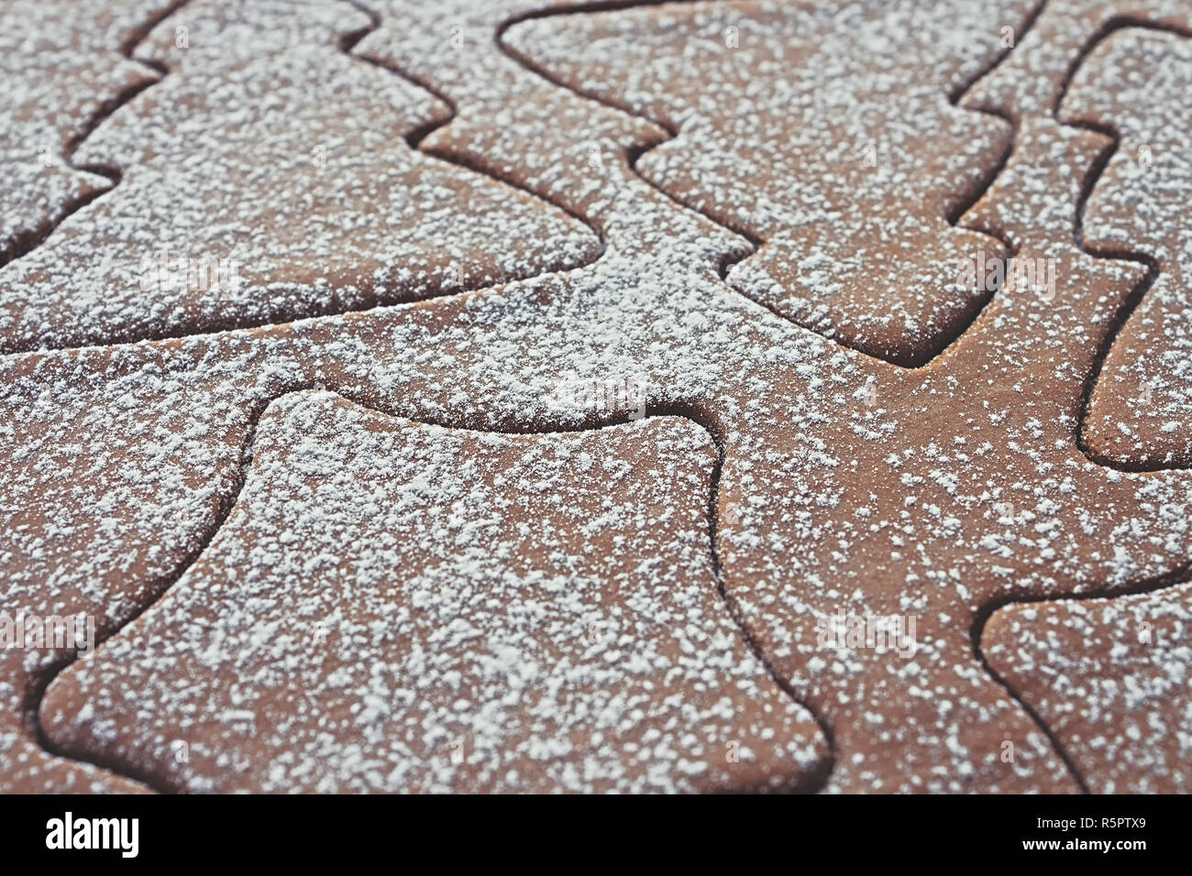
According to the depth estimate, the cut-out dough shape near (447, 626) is 11.6 centimetres from the camera.
